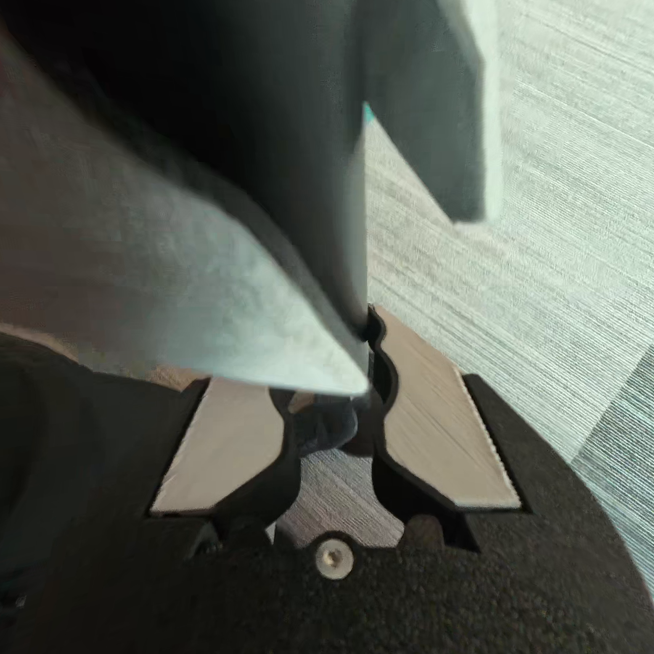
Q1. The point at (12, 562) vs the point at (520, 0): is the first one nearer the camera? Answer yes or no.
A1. Yes.

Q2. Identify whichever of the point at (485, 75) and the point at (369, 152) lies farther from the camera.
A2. The point at (369, 152).

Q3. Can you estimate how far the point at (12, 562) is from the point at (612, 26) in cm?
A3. Approx. 162.4 cm.

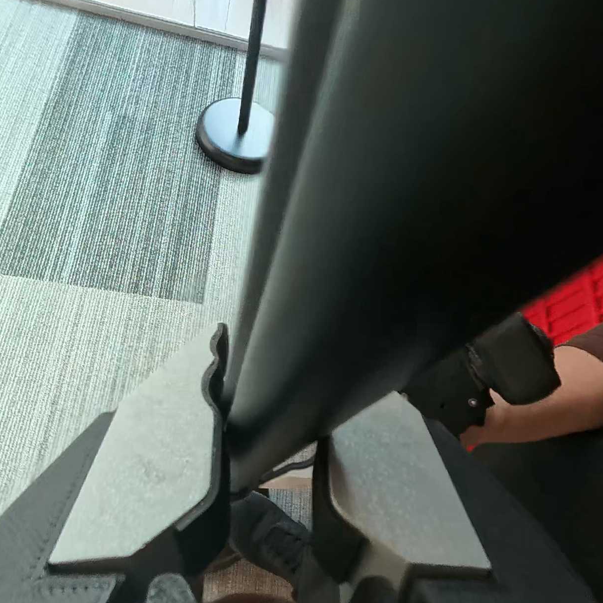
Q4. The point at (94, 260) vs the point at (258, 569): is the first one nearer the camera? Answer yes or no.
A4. No.

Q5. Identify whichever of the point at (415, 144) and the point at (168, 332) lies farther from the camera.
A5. The point at (168, 332).

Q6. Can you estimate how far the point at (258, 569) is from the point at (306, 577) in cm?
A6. Approx. 18.9 cm.

